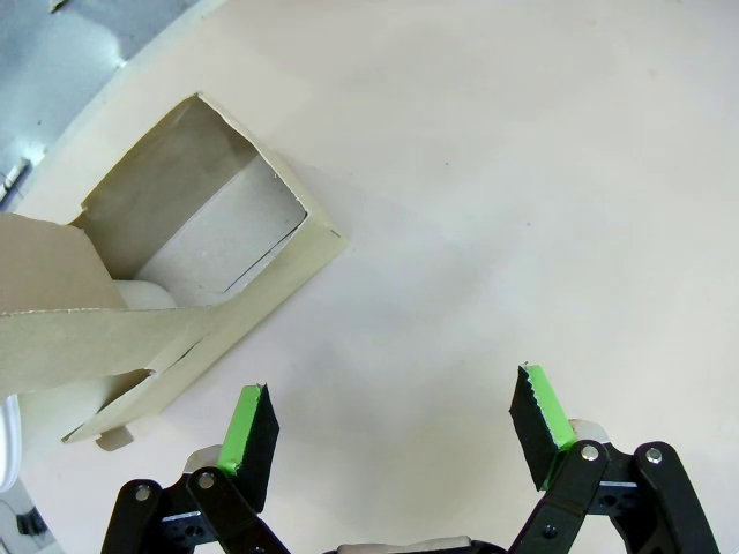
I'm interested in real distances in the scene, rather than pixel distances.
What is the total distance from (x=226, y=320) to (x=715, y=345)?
29.7 centimetres

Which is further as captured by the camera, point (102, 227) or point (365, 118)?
point (365, 118)

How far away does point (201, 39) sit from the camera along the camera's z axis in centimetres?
27.2

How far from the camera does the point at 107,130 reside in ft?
0.922

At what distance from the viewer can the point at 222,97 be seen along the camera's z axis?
26.5 centimetres

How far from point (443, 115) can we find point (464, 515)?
245 millimetres

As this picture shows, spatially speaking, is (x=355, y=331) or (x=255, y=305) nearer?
(x=255, y=305)

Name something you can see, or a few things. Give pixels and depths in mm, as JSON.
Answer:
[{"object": "carrier", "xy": [198, 231], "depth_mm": 261}]

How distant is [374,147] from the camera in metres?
0.246

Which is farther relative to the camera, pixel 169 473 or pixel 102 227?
pixel 169 473

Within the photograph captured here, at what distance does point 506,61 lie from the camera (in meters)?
0.237

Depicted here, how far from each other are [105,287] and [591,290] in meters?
0.251

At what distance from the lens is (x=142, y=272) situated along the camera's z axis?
0.265 metres

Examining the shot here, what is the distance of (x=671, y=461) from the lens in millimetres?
77

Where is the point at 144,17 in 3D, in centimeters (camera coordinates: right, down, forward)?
(-96.7, -114.3, 136.0)

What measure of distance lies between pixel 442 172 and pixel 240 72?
0.532 ft

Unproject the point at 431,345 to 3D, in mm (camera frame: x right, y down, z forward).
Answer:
(35, 36, 234)

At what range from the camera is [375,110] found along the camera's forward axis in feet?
0.813
